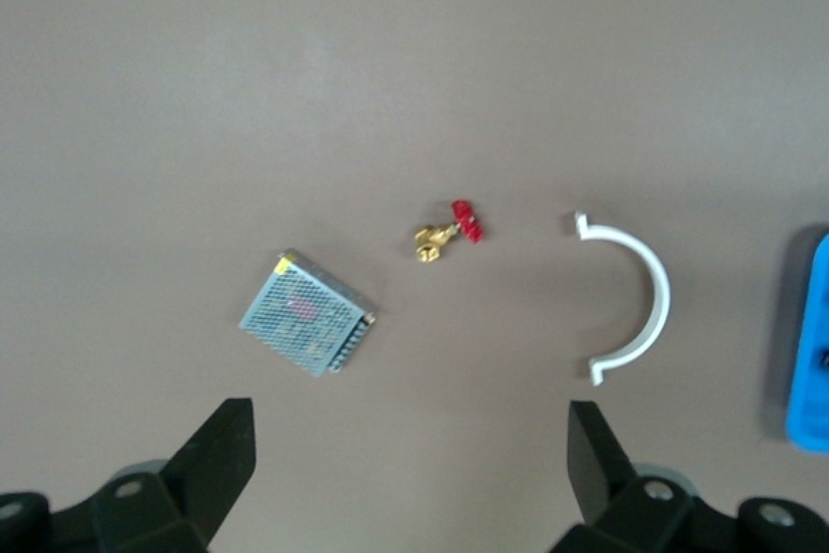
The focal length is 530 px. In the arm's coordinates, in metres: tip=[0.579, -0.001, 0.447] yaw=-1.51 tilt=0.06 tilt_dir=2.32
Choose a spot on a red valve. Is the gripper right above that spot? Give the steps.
Red valve: pixel (465, 219)
Where the gripper would land: (453, 236)
Error right in the image ~ 0.013 m
Error up in the image ~ 0.021 m
Image right, in the arm's axes = (cos(yaw), sin(yaw)) = (cos(-1.51), sin(-1.51)) = (0.061, -0.998)
Image up, in the arm's axes = (-sin(yaw), cos(yaw)) = (0.998, 0.061)
Move = error right * image right + error up * image up = 0.013 * (0.061, -0.998) + 0.021 * (0.998, 0.061) = (0.022, -0.012) m
Goal = tip + move = (0.579, -0.001) + (0.022, -0.012) = (0.601, -0.013) m
Length of the move = sqrt(0.022**2 + (-0.012)**2) = 0.025 m
Lined up (within 0.02 m)? 0.025 >= 0.02, so no
